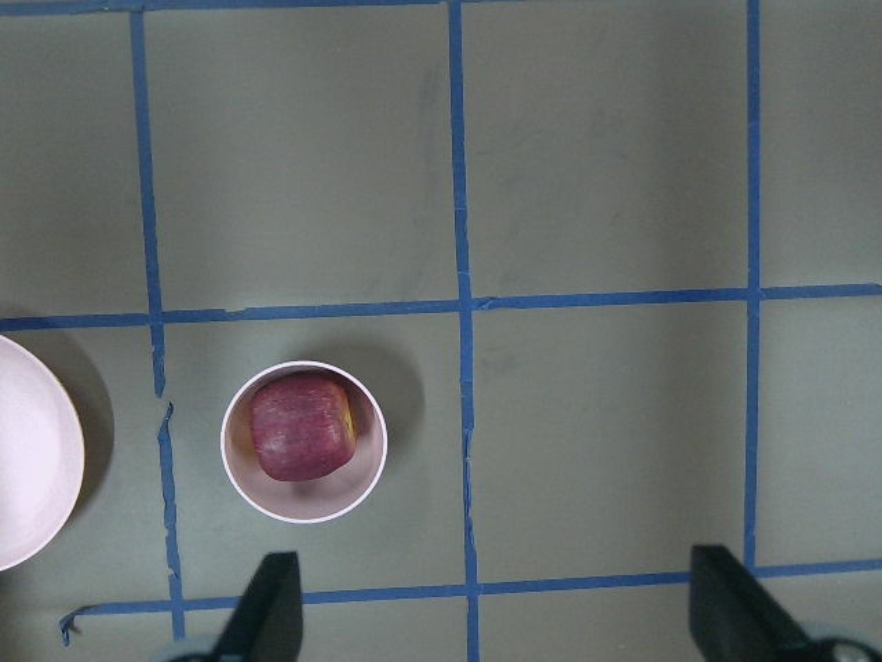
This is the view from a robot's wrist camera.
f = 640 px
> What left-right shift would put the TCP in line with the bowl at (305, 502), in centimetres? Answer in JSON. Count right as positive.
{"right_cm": -11.9}
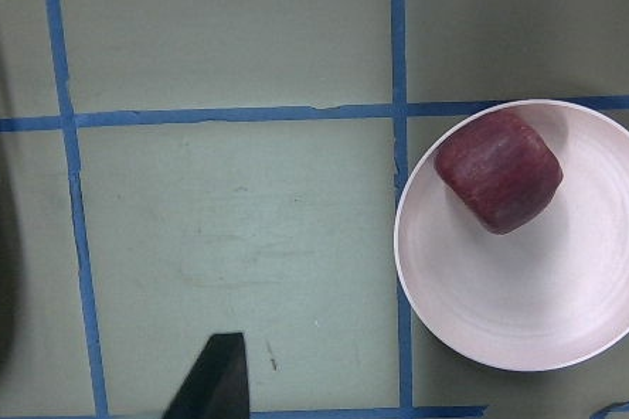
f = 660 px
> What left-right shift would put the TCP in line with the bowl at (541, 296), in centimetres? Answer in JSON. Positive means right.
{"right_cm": 9.0}
